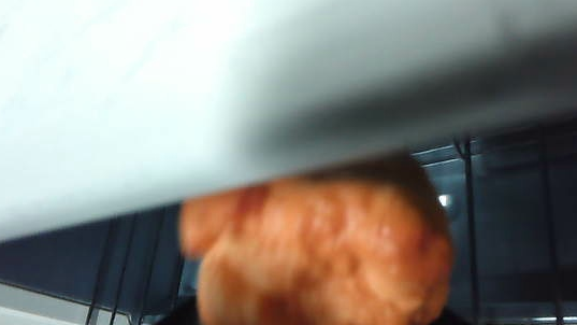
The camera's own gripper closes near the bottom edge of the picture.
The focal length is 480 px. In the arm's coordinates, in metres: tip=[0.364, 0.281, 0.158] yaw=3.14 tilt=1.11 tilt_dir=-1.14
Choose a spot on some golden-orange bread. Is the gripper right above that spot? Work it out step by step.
Golden-orange bread: at (325, 271)
Going straight down, the gripper lands at: (310, 310)
Offset right in the image ≈ 0.027 m
Offset up in the image ≈ -0.007 m (as if seen from straight overhead; perspective puts the point's pixel above the landing spot)
Image right, in the arm's axes = (cos(yaw), sin(yaw)) = (cos(3.14), sin(3.14)) = (-1.000, 0.002)
Image up, in the arm's axes = (-sin(yaw), cos(yaw)) = (-0.002, -1.000)
Move = offset right · image right + offset up · image up = 0.027 · (-1.000, 0.002) + (-0.007) · (-0.002, -1.000) = (-0.027, 0.007) m
Target = tip + move = (0.364, 0.281) + (-0.027, 0.007) = (0.337, 0.288) m
Length of the move = √((-0.027)² + 0.007²) = 0.028 m
Lined up (within 0.02 m)? 0.028 ≥ 0.02, so no
